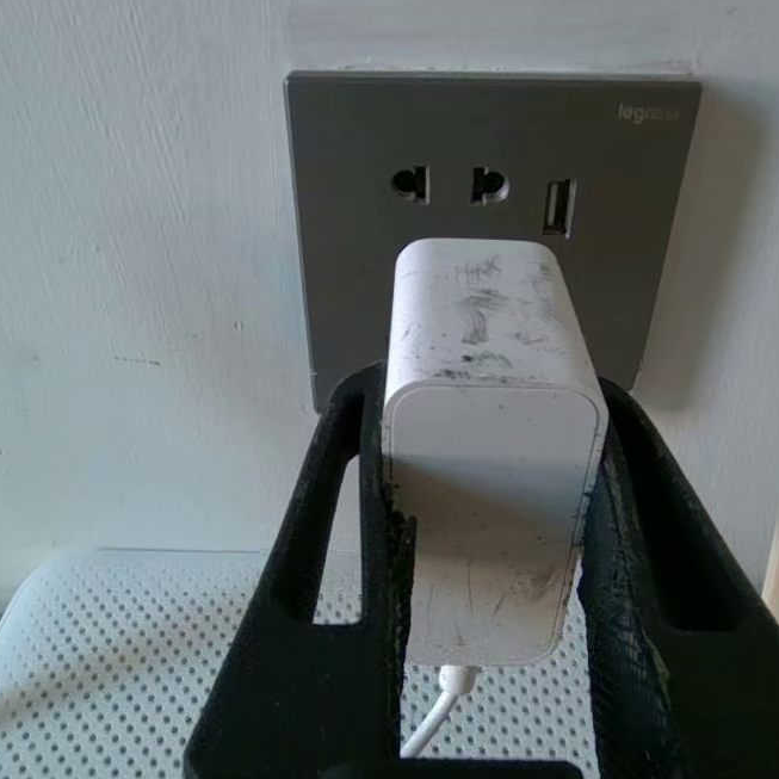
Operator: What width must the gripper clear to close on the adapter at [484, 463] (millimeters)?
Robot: 28 mm
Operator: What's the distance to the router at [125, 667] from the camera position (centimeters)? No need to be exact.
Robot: 24 cm
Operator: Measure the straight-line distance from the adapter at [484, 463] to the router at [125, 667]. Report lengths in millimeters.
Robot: 183 mm
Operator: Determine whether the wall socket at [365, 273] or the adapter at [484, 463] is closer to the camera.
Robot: the adapter
